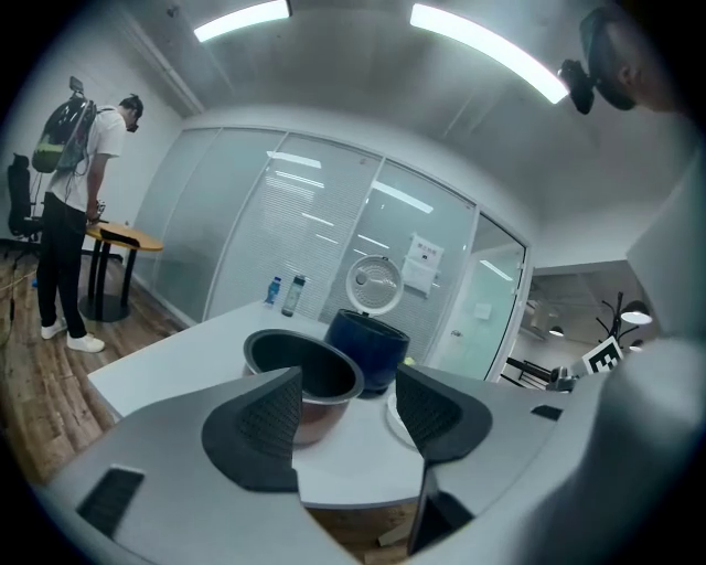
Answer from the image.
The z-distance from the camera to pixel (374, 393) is 0.50 meters.
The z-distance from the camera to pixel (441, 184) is 1.43 meters.
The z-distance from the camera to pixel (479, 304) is 1.55 meters.
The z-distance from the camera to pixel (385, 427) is 0.35 meters.
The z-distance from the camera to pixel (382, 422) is 0.37 meters.
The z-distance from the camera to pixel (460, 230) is 1.45 meters.
